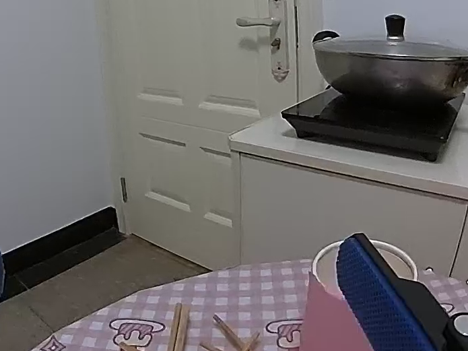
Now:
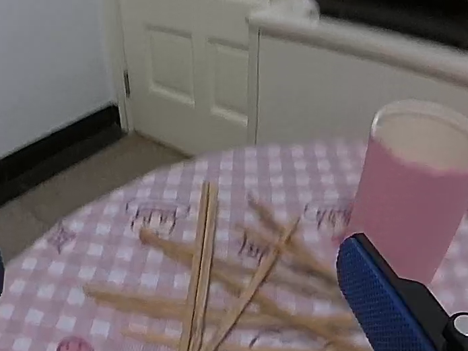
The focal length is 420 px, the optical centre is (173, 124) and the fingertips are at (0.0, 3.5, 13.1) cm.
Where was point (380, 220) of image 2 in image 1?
[321, 346]
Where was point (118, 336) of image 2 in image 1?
out of view
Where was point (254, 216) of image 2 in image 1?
[220, 333]
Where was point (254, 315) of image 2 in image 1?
out of view
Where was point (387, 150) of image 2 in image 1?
[324, 286]
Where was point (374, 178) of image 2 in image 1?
[314, 309]
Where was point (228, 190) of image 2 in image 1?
[200, 310]
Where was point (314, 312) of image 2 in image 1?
out of view
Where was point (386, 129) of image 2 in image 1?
[324, 266]
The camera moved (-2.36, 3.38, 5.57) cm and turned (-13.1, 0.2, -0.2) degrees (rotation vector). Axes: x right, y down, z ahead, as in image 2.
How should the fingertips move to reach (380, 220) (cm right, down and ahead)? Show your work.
Same point in image 1: (321, 346)
Lens distortion: significant, but it mostly cancels in the depth
Without the rotation = (321, 346) rotated by (13.1, -0.2, 0.2) degrees = (306, 235)
Parallax in x = 306 − 380 = -74 px
Pixels from centre = 306 − 173 = 133 px
Depth = (focal length × move right − pixels from centre × move ahead) ÷ parallax = (420 × (-2.36) − 133 × 5.57) ÷ (-74) = (-991.2 − 740.81) ÷ (-74) = -1732.01 ÷ (-74) = 23.4 cm
Right of the camera ≈ 12.9 cm
Down from the camera ≈ 6.0 cm
From the fingertips = (right, down, depth) − fingertips = (12.9, 6.0, 23.4) − (0.0, 3.5, 13.1) = (12.9, 2.5, 10.3) cm
Is that point where the fingertips would close? no
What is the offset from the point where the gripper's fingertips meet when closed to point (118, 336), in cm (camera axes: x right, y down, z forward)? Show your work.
Same point in image 1: out of view, so can't triangulate
Depth by eye ≈ 23.9 cm
Right of the camera ≈ -3.5 cm
Down from the camera ≈ 13.4 cm
From the fingertips = (right, down, depth) − fingertips = (-3.5, 13.4, 23.9) − (0.0, 3.5, 13.1) = (-3.5, 9.9, 10.8) cm
Is that point where the fingertips would close? no
